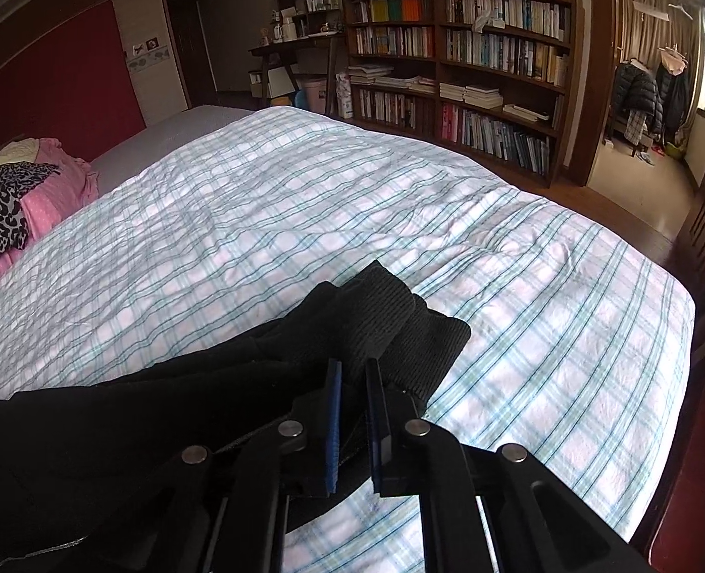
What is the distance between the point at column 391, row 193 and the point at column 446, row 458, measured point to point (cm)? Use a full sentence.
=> As the crow flies, the point at column 391, row 193 to the point at column 446, row 458 is 32.5 centimeters.
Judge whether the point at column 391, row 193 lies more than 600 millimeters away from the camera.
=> No.
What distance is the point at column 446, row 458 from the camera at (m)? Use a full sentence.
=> The camera sees the point at column 446, row 458 at a depth of 0.062 meters.
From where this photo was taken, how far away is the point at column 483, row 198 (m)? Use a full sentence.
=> In camera coordinates, the point at column 483, row 198 has a depth of 0.304 meters.
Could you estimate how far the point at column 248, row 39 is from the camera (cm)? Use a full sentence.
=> The z-distance from the camera to the point at column 248, row 39 is 285.4 centimeters.
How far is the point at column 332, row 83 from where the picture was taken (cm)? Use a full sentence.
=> In camera coordinates, the point at column 332, row 83 has a depth of 209.8 centimeters.
